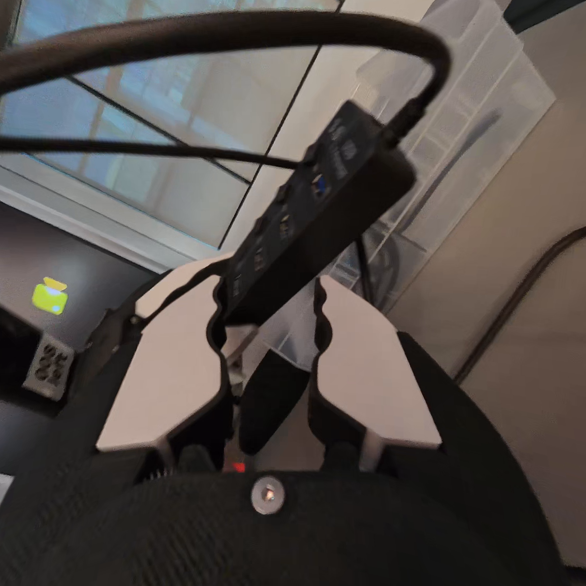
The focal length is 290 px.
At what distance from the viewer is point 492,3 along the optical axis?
18.3 cm

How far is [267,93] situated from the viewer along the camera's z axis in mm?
2470

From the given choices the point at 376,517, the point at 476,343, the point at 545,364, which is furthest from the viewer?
the point at 476,343

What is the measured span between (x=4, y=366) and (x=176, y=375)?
15.6 cm

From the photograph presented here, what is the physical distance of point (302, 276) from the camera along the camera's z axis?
119 mm

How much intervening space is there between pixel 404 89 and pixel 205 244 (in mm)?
2691

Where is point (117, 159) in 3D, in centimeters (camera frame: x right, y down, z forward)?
(-157.1, -119.1, 245.9)

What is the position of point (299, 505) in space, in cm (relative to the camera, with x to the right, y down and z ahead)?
(0.1, 3.6, 4.9)

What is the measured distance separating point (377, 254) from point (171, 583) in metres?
0.24

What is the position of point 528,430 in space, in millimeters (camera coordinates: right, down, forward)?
(116, 68, 154)

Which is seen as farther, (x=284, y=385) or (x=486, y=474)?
(x=284, y=385)

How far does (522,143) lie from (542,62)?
81 millimetres

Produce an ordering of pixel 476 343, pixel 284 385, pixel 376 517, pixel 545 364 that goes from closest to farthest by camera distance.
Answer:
pixel 376 517 → pixel 545 364 → pixel 476 343 → pixel 284 385

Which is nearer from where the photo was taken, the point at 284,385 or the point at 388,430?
the point at 388,430

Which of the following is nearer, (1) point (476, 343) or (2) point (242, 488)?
(2) point (242, 488)

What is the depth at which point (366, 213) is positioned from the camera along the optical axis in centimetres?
9.7

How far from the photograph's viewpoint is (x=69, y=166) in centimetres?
241.0

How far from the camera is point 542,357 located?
0.16 metres

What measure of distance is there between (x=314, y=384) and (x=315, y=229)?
2.05 inches

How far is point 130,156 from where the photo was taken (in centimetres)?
246.7

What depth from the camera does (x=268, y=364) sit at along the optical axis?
1.436 ft

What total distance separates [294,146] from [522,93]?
104.80 inches

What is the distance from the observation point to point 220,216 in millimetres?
2769
